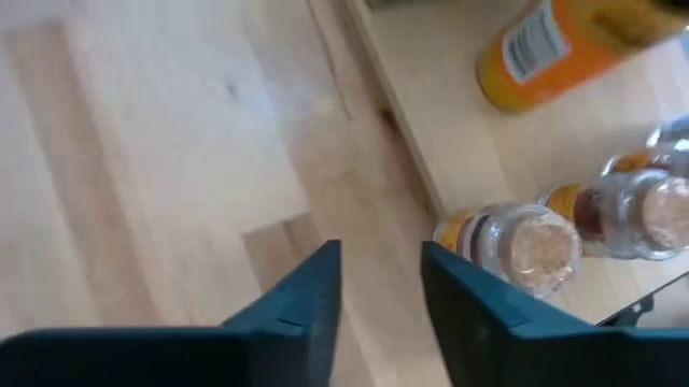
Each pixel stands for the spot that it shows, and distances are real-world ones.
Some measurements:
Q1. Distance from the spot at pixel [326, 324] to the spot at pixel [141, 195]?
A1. 17.8 centimetres.

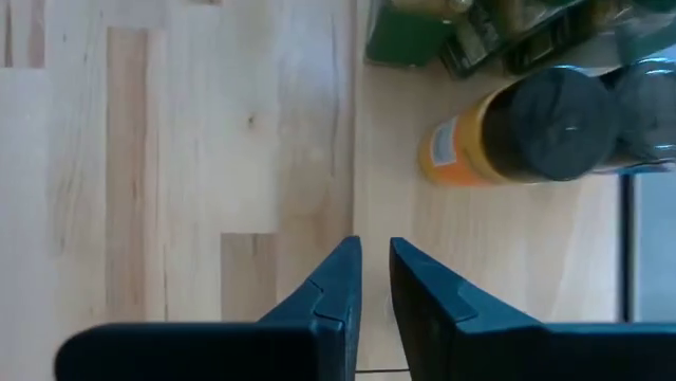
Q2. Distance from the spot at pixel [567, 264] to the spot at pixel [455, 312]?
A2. 23.9 centimetres.

